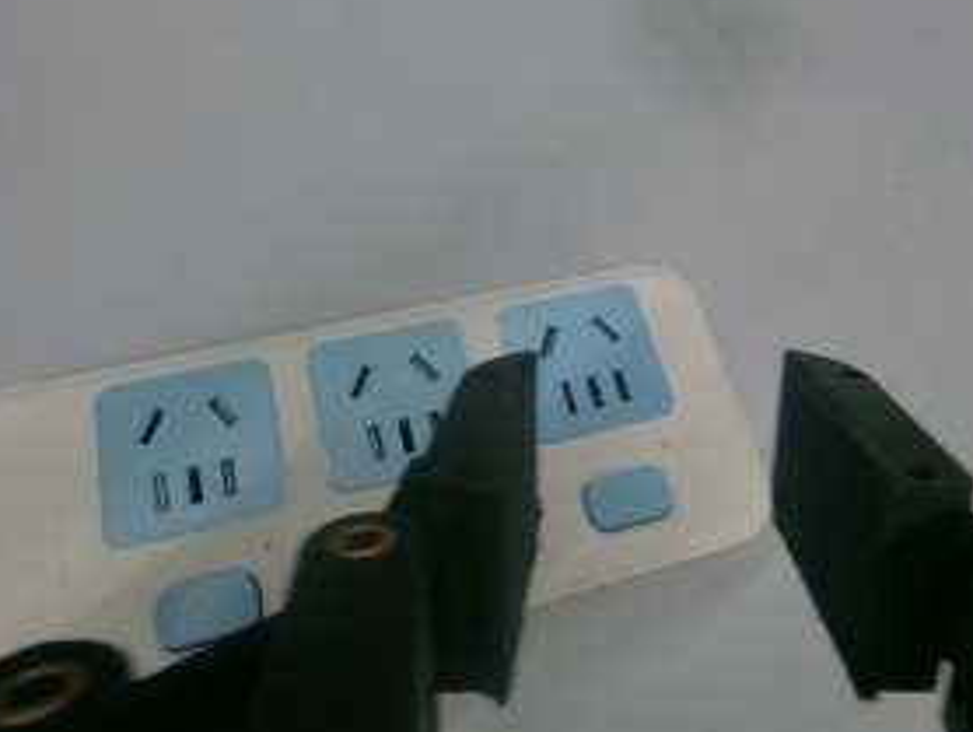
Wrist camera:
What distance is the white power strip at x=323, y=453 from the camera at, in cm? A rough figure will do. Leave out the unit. 16
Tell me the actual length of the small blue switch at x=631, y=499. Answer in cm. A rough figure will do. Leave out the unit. 2
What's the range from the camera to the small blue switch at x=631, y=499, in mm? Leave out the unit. 162
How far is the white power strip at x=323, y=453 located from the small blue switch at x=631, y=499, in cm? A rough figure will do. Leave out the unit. 6
